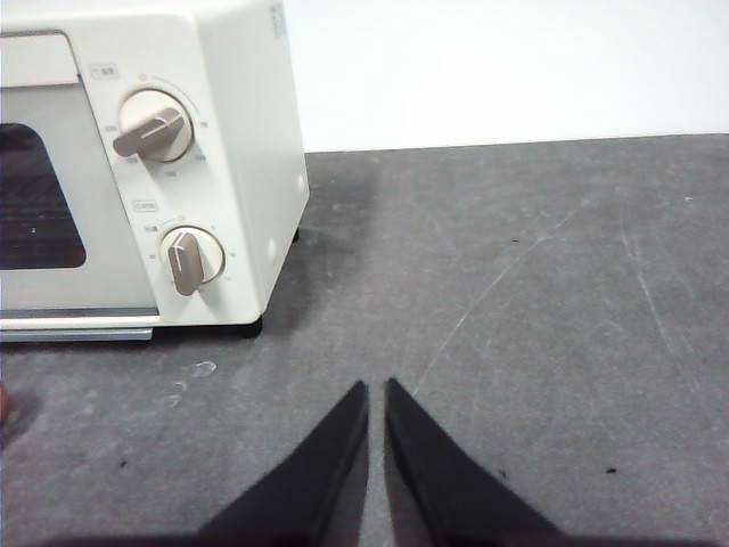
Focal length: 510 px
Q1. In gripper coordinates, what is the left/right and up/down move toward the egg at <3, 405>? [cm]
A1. Left by 21 cm / down by 10 cm.

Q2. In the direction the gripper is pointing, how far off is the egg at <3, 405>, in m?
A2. 0.14 m.

